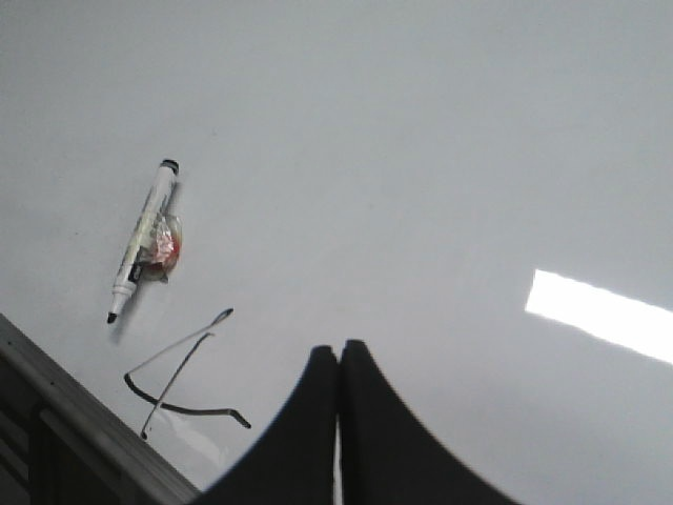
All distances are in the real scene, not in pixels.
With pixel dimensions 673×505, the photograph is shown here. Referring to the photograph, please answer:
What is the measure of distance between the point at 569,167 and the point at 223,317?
0.24 meters

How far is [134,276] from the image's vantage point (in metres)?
0.37

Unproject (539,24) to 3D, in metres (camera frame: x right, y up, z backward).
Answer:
(0.150, 0.163, -0.390)

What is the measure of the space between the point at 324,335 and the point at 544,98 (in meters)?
0.22

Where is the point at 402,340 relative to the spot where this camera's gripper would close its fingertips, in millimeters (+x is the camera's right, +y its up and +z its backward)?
(35, -26, -184)

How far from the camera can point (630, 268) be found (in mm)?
283

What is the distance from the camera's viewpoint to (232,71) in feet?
1.57

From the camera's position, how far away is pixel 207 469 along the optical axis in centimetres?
29.8

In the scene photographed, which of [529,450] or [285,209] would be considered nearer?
[529,450]

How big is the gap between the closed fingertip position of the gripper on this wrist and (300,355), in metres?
0.20

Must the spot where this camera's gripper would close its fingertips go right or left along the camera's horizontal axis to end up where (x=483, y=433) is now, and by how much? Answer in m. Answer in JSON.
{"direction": "right", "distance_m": 0.072}

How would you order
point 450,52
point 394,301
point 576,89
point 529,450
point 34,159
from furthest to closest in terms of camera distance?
1. point 34,159
2. point 450,52
3. point 576,89
4. point 394,301
5. point 529,450

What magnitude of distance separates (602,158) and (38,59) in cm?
60.0

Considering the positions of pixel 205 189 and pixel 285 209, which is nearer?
pixel 285 209

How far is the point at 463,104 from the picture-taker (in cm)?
37.5

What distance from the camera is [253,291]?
350 mm

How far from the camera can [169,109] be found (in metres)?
0.48

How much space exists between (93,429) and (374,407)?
0.997ft

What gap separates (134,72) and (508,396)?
46.7cm

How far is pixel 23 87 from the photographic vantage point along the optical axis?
57.8 cm

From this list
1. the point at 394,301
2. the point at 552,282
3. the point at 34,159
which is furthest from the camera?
the point at 34,159

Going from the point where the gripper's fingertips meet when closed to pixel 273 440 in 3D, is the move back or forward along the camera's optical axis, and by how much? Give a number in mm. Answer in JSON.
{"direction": "back", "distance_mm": 41}

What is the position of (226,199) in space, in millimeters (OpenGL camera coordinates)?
(-89, 33, -401)

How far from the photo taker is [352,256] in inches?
13.38

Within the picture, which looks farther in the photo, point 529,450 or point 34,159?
point 34,159

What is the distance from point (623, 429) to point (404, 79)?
28.1 cm

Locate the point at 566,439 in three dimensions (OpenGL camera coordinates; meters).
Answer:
(0.109, -0.096, -0.252)
